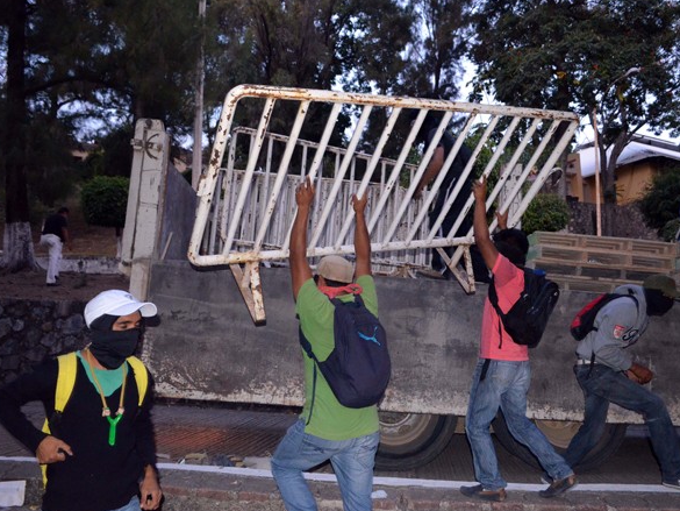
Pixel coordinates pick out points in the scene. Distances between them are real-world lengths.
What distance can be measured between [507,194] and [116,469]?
12.2ft

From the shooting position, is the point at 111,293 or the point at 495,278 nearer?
the point at 111,293

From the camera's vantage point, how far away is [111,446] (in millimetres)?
3059

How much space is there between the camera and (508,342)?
185 inches

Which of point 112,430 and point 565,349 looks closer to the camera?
point 112,430

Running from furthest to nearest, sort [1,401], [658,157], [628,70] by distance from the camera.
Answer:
[658,157] → [628,70] → [1,401]

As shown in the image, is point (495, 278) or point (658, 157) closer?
point (495, 278)

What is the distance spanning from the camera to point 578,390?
17.5ft

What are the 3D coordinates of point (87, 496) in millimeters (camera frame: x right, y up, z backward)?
(-980, -935, -2959)

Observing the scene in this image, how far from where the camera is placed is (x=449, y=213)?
5.86 meters

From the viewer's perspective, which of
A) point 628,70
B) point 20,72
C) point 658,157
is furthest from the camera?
point 658,157

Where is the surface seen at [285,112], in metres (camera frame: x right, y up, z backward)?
(-1.56, 4.09, -21.75)

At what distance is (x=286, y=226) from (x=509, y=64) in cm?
2050

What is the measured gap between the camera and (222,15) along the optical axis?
22.9 metres

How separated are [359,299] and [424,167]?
1781mm

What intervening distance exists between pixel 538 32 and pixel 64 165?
17506mm

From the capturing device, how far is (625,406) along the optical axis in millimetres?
5109

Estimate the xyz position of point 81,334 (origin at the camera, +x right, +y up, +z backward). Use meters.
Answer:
(-3.19, -0.98, -9.43)

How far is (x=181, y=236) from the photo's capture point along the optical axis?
228 inches

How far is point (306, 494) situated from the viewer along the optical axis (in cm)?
377

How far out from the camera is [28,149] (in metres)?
12.8

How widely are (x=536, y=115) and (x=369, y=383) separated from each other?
2567 millimetres

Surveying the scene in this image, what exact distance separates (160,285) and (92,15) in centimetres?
958
